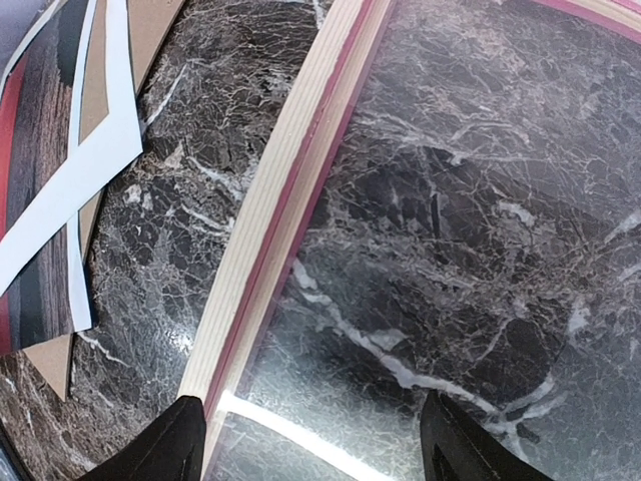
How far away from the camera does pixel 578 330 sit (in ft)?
0.321

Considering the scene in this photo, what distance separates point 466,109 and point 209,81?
130mm

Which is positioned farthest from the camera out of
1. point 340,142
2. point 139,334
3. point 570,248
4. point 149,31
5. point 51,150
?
point 51,150

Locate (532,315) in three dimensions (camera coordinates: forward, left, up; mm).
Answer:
(105, -80, -27)

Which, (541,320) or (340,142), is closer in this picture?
(541,320)

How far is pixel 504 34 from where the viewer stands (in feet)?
0.383

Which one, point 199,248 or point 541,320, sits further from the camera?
point 199,248

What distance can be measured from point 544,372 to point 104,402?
0.234m

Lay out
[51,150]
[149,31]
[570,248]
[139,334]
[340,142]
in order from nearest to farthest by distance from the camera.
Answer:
1. [570,248]
2. [340,142]
3. [139,334]
4. [149,31]
5. [51,150]

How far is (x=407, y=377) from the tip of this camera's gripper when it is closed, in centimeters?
4.3

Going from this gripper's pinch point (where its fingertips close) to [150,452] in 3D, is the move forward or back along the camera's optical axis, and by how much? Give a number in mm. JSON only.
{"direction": "back", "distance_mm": 33}

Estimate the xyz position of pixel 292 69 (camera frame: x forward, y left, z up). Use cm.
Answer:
(15.0, 0.9, 8.2)

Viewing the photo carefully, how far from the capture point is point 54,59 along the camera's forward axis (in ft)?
0.831

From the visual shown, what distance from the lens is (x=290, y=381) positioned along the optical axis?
5.28 inches

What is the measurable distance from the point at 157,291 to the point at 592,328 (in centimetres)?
19.6

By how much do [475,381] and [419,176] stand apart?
0.263 feet

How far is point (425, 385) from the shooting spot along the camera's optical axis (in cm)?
11.6

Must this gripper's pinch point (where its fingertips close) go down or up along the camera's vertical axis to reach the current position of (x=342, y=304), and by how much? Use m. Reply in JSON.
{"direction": "up", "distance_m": 0.028}

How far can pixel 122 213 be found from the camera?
17.9cm

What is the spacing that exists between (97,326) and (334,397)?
0.150 metres

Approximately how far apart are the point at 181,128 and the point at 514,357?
0.616 feet

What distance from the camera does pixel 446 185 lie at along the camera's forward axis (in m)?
0.122

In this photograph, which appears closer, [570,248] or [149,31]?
[570,248]

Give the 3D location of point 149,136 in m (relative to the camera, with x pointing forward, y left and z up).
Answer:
(0.178, 0.094, 0.061)

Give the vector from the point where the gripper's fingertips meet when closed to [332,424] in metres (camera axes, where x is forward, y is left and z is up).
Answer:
(0.032, -0.008, -0.022)

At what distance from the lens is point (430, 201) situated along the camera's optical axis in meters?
0.123

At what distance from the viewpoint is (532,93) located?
0.112 m
